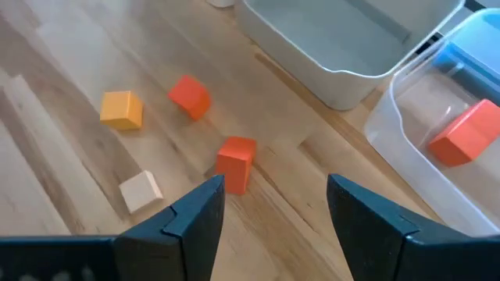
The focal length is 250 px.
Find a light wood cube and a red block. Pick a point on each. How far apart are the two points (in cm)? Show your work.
Light wood cube: at (141, 191), depth ≈ 24.3 cm
Red block: at (469, 133), depth ≈ 22.6 cm
Difference across the image ≈ 30.8 cm
Depth difference = 24.3 - 22.6 = 1.7 cm
Distance = sqrt(difference across the image^2 + depth difference^2) = sqrt(30.8^2 + 1.7^2) = 30.8 cm
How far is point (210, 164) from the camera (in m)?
0.260
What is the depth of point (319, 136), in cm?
26.4
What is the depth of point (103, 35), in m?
0.319
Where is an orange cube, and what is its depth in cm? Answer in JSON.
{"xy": [121, 109], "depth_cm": 25.2}
